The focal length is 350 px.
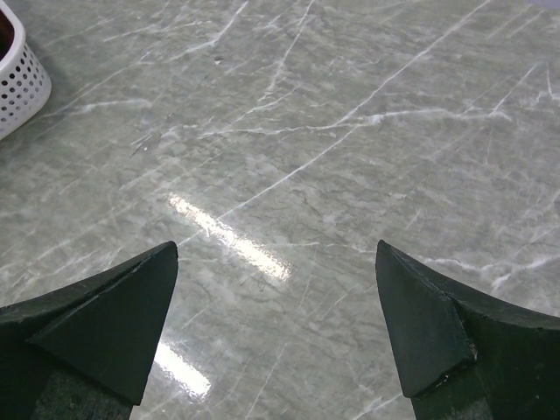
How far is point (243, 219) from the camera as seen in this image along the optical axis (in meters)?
0.372

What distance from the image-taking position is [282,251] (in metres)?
0.352

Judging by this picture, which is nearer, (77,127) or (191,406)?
(191,406)

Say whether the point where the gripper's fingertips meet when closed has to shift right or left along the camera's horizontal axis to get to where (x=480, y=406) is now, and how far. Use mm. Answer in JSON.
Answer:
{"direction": "right", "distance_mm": 46}

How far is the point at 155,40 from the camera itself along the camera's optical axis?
0.507 meters

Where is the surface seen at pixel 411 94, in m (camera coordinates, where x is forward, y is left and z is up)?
(0.416, -0.152, 0.138)

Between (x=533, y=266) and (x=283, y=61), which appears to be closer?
(x=533, y=266)

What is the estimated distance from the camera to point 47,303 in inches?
3.25

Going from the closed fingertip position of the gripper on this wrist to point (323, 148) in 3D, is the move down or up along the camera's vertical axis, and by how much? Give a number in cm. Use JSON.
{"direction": "up", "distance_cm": 8.8}

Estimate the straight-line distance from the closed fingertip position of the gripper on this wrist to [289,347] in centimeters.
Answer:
19.8

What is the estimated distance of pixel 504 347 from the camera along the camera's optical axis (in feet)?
0.198

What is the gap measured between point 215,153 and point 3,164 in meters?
0.284

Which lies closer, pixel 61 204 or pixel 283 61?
pixel 61 204

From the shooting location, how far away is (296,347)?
0.313 metres

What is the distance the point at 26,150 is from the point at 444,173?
0.518 meters

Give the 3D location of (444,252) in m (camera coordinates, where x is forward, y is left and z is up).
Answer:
(0.334, -0.154, -0.043)

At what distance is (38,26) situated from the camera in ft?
1.814

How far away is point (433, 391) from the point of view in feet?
0.297

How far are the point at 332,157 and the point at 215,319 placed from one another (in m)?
0.214

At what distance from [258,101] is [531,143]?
0.317 metres

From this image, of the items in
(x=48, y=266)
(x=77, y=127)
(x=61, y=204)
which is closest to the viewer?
(x=48, y=266)

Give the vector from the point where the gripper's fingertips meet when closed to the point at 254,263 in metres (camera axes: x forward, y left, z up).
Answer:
(0.201, 0.028, -0.038)

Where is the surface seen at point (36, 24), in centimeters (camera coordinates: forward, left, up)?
(55.5, 40.8, 29.9)

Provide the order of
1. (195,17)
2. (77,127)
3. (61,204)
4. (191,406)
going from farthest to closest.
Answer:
1. (195,17)
2. (77,127)
3. (61,204)
4. (191,406)

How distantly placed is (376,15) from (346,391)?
473mm

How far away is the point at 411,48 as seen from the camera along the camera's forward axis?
0.446m

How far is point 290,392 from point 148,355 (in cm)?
21.6
